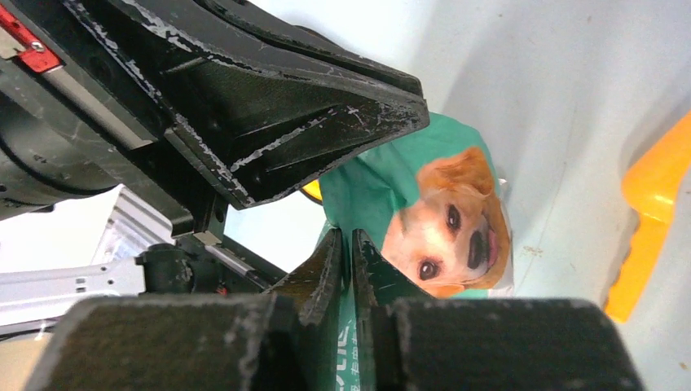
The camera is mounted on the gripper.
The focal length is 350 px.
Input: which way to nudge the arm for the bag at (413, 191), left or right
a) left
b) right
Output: b)
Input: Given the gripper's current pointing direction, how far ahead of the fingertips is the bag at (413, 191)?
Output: 1.0in
